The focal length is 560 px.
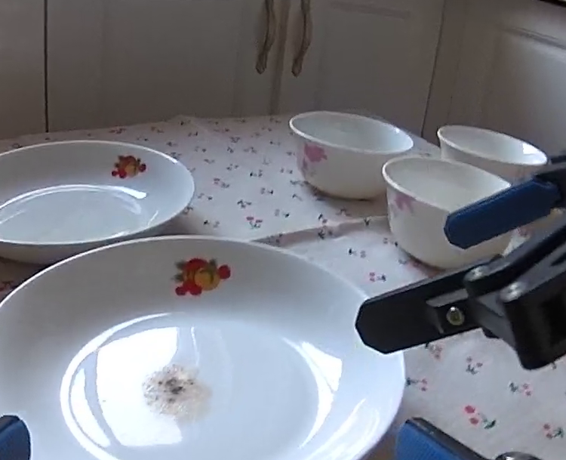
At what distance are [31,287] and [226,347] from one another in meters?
0.100

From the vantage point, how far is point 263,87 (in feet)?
3.024

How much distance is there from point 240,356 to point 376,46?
865 millimetres

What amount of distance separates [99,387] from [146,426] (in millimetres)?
31

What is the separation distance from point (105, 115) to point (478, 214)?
665 mm

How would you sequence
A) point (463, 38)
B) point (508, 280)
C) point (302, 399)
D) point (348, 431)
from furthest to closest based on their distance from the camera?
point (463, 38) → point (302, 399) → point (348, 431) → point (508, 280)

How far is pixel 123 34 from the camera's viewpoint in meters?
0.752

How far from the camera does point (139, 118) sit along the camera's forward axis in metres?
0.823

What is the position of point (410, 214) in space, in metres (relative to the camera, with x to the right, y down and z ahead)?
(0.086, -0.011, 0.373)

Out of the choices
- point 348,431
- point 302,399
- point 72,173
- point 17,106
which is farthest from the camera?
point 17,106

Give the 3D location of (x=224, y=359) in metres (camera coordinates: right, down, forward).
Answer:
(-0.028, 0.062, 0.264)

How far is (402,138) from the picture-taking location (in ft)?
1.650

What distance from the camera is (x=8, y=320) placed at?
228mm

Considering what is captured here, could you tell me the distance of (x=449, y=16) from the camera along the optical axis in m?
1.054

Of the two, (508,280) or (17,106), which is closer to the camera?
(508,280)

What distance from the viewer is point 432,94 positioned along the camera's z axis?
1.136m

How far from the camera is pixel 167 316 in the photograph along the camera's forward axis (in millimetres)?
287

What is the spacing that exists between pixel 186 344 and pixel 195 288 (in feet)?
0.124

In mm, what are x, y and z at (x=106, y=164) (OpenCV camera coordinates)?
(-145, -56, 449)

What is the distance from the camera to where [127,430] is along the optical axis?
218 millimetres

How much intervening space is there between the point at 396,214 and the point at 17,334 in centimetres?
26.0

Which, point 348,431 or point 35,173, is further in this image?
point 35,173

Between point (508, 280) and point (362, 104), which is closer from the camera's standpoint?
point (508, 280)
